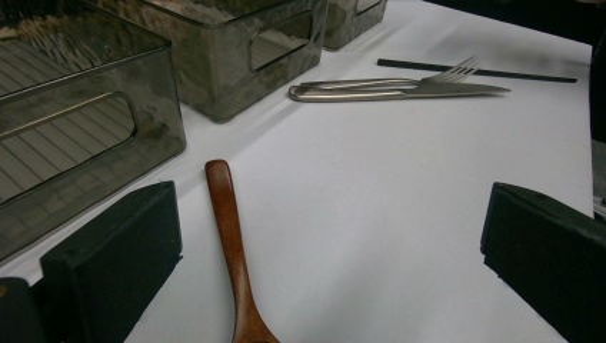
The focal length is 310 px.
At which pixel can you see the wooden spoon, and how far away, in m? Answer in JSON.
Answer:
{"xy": [232, 250], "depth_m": 0.168}

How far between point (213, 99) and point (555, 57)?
1.475ft

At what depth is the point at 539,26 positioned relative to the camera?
48.4cm

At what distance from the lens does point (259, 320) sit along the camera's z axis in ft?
0.48

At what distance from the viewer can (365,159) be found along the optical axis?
23.8 cm

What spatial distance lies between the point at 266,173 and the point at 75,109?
0.373 ft

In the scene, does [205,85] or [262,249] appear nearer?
[262,249]

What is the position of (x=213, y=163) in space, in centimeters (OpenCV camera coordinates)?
(-6.0, -0.5, 20.7)

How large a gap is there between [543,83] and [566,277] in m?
0.39

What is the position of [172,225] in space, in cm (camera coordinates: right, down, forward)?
(-3.3, 1.4, 7.9)

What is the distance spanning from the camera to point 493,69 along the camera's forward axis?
0.37 m

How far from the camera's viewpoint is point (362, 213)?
0.20 meters

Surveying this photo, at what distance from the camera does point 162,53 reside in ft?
0.56

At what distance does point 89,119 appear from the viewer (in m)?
0.23

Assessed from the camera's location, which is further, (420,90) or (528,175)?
(420,90)

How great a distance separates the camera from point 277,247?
7.05 inches

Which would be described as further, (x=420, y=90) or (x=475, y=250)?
(x=420, y=90)

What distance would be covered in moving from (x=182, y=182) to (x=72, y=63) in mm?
172
